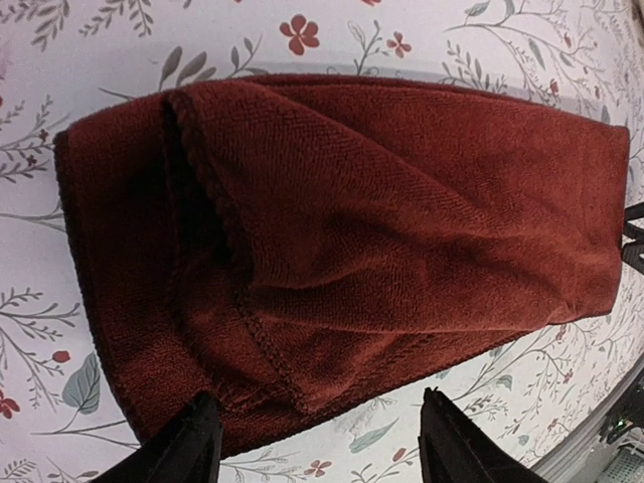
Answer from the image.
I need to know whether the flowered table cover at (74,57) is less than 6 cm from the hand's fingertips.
No

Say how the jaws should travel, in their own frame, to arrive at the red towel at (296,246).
0.7 cm left, 4.1 cm up, 2.7 cm forward

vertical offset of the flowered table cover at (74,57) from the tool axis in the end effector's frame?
10.6 cm up

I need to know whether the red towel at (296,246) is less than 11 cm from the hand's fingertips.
Yes

